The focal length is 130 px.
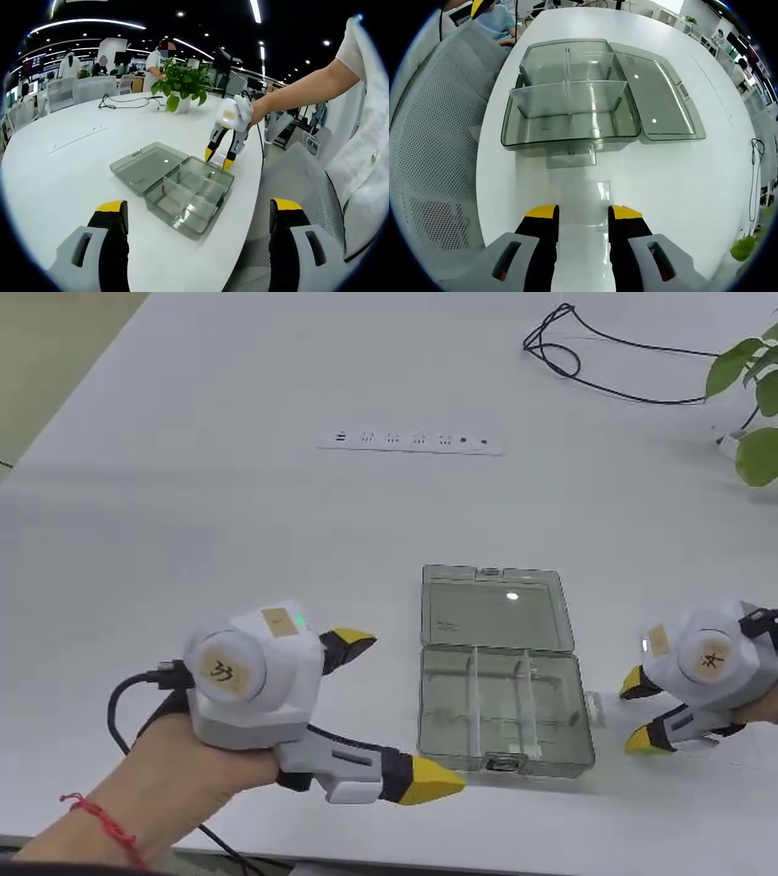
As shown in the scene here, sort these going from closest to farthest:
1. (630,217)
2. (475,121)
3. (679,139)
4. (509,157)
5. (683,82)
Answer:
(630,217) < (679,139) < (509,157) < (475,121) < (683,82)

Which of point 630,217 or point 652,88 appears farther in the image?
point 652,88

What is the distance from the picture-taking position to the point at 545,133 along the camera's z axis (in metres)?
0.140

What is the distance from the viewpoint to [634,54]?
0.154 metres

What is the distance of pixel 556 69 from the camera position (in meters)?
0.169

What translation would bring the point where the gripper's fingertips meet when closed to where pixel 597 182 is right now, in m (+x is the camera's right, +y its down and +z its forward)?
(0.009, -0.028, 0.002)

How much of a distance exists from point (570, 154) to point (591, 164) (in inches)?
0.96

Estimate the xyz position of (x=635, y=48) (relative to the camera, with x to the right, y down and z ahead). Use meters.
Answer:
(0.083, -0.162, 0.149)

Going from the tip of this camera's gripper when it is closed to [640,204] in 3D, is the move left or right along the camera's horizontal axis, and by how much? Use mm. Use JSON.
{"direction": "right", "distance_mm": 57}

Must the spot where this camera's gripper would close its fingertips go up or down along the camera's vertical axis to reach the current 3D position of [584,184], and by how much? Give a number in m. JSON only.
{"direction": "up", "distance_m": 0.026}

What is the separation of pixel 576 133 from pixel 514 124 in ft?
0.215

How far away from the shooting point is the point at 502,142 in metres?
0.087

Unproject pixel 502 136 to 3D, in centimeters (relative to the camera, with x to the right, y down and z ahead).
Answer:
(-6.5, -1.0, 8.9)

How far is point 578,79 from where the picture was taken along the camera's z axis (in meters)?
0.168

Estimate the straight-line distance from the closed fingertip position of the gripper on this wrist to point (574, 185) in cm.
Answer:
2.9

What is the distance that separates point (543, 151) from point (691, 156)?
193 mm

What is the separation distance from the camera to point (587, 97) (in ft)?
0.406

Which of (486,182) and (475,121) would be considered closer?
(486,182)

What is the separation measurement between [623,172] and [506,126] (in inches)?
4.84

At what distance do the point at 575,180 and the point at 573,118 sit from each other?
70mm

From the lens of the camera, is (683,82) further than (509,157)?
Yes

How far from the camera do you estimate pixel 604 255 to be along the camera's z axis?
0.339 feet

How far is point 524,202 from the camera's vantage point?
11.8 cm

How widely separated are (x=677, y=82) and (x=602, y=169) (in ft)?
0.588

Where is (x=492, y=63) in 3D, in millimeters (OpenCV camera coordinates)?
(-194, -180, 173)

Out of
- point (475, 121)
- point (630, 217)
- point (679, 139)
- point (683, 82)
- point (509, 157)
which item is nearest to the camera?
point (630, 217)

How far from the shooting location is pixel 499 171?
4.99 inches
